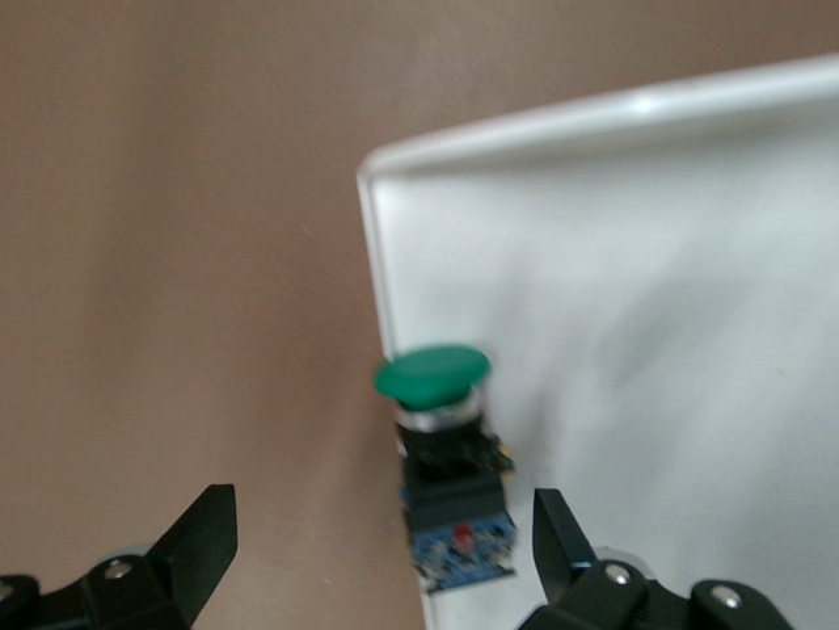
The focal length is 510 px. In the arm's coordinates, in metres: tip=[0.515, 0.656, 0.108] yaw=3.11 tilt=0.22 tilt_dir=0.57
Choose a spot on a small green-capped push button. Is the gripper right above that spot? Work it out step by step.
Small green-capped push button: at (433, 377)
Where the gripper would land: (412, 444)
Error right in the picture ~ 0.008 m
Error up in the picture ~ 0.027 m
Picture right, in the arm's axes = (cos(yaw), sin(yaw)) = (cos(3.11), sin(3.11)) = (-1.000, 0.032)
Picture up, in the arm's axes = (-sin(yaw), cos(yaw)) = (-0.032, -1.000)
Move = error right * picture right + error up * picture up = 0.008 * (-1.000, 0.032) + 0.027 * (-0.032, -1.000) = (-0.009, -0.027) m
Target = tip + move = (0.515, 0.656) + (-0.009, -0.027) = (0.506, 0.629) m
Distance to move = sqrt((-0.009)**2 + (-0.027)**2) = 0.028 m
Lined up (within 0.02 m)? 0.028 >= 0.02, so no
